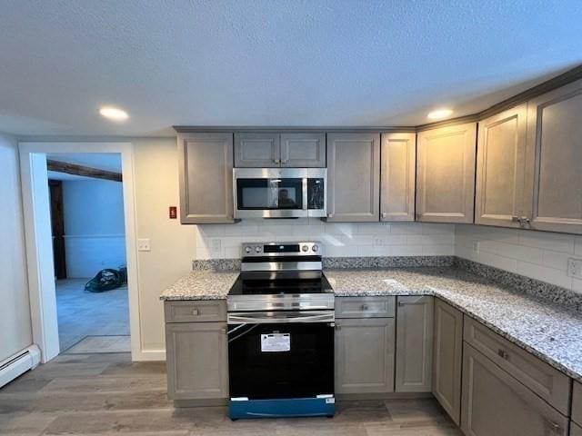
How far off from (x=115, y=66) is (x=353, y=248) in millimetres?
2215

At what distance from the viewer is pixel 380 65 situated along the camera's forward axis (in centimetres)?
130

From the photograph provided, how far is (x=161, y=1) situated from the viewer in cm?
87

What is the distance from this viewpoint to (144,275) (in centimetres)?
272

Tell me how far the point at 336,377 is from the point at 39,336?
2.83 metres

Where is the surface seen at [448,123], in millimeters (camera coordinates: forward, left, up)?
(2154, -1204, 718)

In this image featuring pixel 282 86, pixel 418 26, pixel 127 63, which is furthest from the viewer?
pixel 282 86

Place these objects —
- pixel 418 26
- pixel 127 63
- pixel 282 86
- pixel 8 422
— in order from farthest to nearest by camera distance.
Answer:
1. pixel 8 422
2. pixel 282 86
3. pixel 127 63
4. pixel 418 26

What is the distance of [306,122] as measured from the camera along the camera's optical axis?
2170 mm

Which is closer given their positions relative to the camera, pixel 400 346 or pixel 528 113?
pixel 528 113

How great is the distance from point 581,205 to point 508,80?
0.72 metres

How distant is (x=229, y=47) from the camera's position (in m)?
1.13

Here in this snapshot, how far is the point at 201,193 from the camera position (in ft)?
7.62

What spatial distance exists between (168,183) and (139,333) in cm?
149

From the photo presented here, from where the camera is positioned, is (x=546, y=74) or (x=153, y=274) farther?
(x=153, y=274)

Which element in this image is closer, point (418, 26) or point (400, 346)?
point (418, 26)

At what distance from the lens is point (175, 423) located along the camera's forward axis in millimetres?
1973

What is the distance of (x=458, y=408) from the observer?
68.4 inches

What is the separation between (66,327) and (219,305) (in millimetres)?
2944

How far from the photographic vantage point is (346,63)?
1.27 metres

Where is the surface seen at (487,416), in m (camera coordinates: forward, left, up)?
(1.49, -1.04, -1.05)

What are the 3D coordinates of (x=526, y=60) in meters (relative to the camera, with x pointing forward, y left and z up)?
(1.26, -1.05, 0.71)

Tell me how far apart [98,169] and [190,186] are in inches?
120
